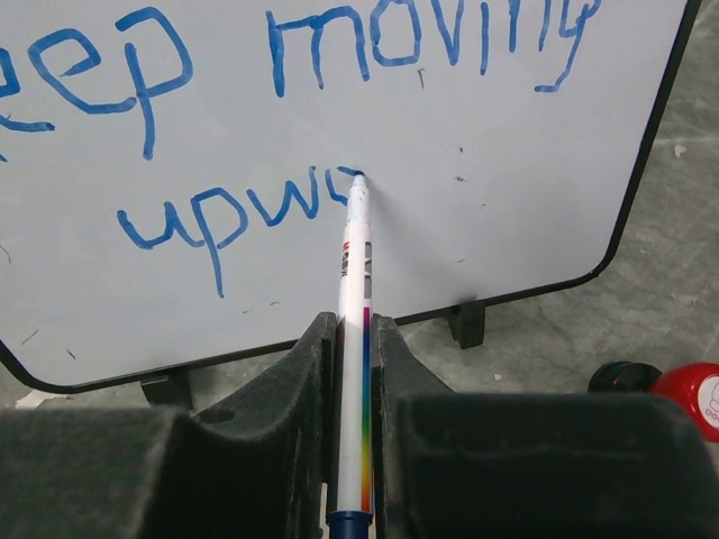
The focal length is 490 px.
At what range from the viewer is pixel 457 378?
27.7 cm

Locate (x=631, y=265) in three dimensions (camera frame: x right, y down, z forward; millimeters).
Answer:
(173, -2, 301)

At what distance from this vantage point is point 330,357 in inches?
4.43

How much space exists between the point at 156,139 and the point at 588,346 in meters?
0.255

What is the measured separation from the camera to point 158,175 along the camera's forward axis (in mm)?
175

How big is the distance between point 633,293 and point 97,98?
298mm

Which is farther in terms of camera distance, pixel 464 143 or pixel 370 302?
pixel 464 143

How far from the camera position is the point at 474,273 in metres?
0.229

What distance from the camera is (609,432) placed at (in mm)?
33

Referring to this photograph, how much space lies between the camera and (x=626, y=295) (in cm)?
29.6

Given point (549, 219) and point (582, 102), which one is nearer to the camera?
point (582, 102)

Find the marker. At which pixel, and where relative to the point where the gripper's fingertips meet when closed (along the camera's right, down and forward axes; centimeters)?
[352, 270], offset (-0.2, -1.8, 0.5)

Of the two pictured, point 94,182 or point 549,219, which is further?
point 549,219

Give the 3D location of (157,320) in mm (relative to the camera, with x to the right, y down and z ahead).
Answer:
(-89, 23, 219)

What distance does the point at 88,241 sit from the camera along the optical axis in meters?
0.189

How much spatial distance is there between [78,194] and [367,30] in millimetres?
116

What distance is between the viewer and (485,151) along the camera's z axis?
0.187m
